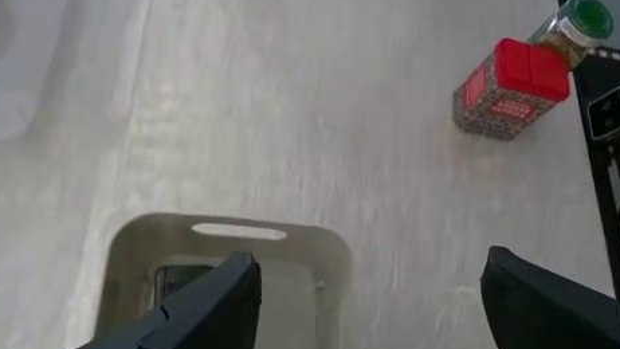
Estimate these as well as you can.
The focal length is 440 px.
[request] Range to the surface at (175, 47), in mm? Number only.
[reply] 379
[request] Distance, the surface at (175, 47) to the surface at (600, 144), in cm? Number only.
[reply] 42.2
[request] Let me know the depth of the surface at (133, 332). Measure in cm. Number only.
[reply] 6.6
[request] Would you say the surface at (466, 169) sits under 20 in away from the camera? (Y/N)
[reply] Y
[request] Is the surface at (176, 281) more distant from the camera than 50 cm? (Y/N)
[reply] N
